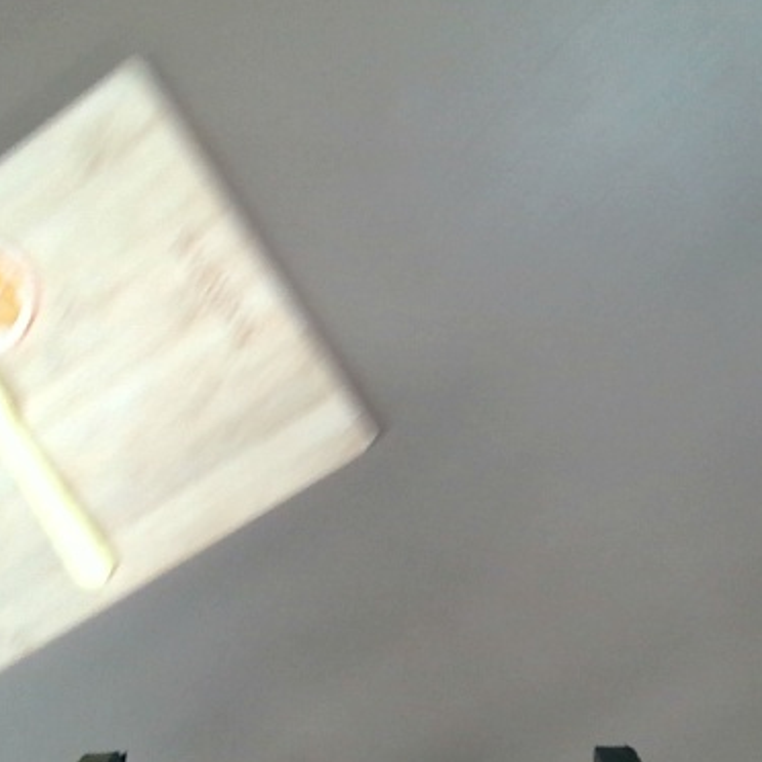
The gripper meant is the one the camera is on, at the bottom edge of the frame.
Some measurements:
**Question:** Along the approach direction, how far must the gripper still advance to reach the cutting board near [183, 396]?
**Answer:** approx. 29.5 centimetres

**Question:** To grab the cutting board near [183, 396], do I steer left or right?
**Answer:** left

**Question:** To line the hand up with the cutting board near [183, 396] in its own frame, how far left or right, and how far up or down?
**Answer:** left: 11.6 centimetres; up: 6.9 centimetres

